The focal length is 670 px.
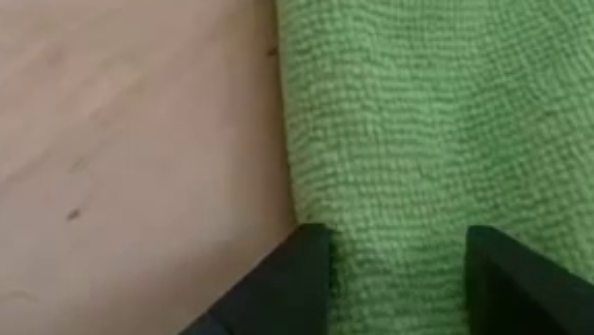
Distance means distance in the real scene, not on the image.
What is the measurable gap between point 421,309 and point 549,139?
3.8 centimetres

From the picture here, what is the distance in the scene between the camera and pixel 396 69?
11.6 cm

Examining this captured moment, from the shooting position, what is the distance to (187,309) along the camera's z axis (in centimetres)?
10.4

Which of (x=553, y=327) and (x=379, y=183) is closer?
(x=553, y=327)

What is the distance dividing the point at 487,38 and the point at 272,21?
1.59 inches

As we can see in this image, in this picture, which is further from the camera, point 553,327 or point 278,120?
point 278,120

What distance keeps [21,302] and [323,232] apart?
0.139 ft

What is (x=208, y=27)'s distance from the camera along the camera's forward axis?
0.114 m

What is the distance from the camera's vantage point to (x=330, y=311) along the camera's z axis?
104mm

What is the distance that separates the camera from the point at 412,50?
0.391 feet

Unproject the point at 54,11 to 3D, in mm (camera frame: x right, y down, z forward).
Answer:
(-35, -23, 98)

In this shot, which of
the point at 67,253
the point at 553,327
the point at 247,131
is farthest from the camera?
the point at 247,131

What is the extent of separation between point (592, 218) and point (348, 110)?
1.76 inches

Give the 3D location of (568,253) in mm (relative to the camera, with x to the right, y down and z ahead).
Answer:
(45, 14, 110)

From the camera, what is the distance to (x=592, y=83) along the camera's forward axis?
0.117 m

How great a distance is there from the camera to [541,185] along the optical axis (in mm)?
114

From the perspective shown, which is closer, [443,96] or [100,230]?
[100,230]

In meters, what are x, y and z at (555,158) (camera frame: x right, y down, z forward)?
(0.045, -0.002, 0.114)

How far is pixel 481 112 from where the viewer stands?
0.120m

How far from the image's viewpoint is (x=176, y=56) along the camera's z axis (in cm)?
10.9

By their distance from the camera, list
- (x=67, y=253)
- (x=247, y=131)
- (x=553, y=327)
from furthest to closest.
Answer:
(x=247, y=131) → (x=67, y=253) → (x=553, y=327)

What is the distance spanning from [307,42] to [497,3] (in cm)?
4.0

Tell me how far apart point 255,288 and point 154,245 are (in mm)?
28
